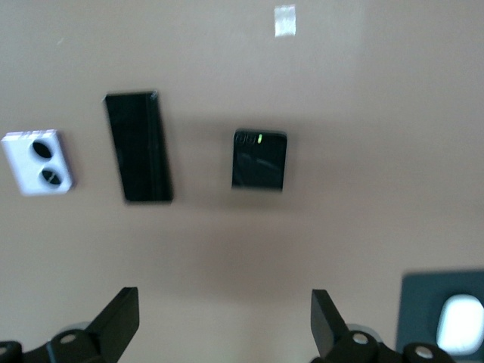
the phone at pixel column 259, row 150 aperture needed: 69 mm
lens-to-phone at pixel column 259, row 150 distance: 391 mm
